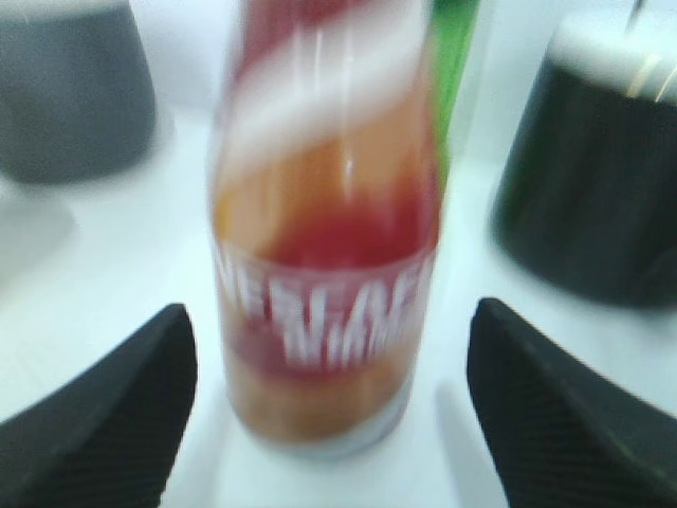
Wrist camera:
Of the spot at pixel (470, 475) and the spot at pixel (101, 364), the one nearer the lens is the spot at pixel (101, 364).
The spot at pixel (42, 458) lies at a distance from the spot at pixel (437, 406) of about 16.3 centimetres.
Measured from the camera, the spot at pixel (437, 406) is 20.5 centimetres away.
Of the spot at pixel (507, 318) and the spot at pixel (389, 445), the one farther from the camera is the spot at pixel (389, 445).
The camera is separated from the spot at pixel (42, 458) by 6.6 centimetres.
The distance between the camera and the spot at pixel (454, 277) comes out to 26.9 centimetres.
